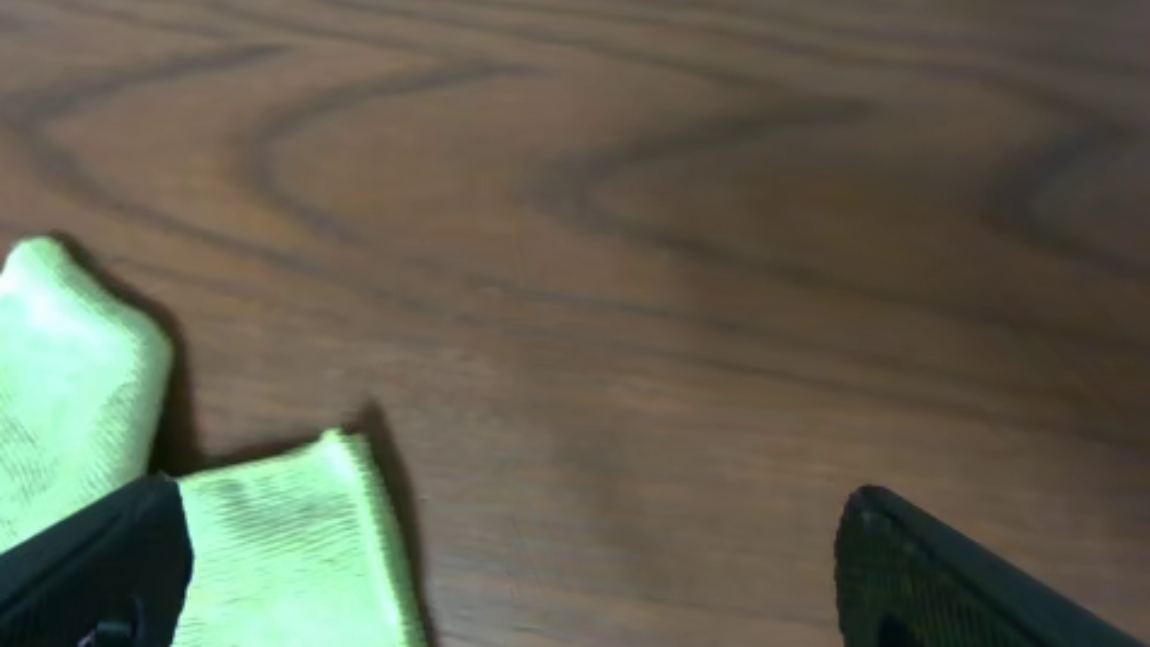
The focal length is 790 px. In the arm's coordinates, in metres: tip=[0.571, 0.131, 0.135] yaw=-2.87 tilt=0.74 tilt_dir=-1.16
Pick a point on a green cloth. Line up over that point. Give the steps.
Green cloth: pixel (3, 429)
Going straight down, the gripper lands at: (569, 517)
Gap right in the picture ≈ -0.174 m
Gap up in the picture ≈ 0.025 m
Picture right, in the arm's axes = (cos(yaw), sin(yaw)) = (cos(-2.87), sin(-2.87)) = (-0.963, -0.268)
Picture up, in the arm's axes = (-sin(yaw), cos(yaw)) = (0.268, -0.963)
Move = gap right * picture right + gap up * picture up = -0.174 * (-0.963, -0.268) + 0.025 * (0.268, -0.963) = (0.174, 0.023) m
New position = tip + move = (0.571, 0.131) + (0.174, 0.023) = (0.745, 0.154) m
Length of the move = sqrt(0.174^2 + 0.023^2) = 0.176 m
Lined up to begin with (within 0.02 m)? 0.176 >= 0.02, so no
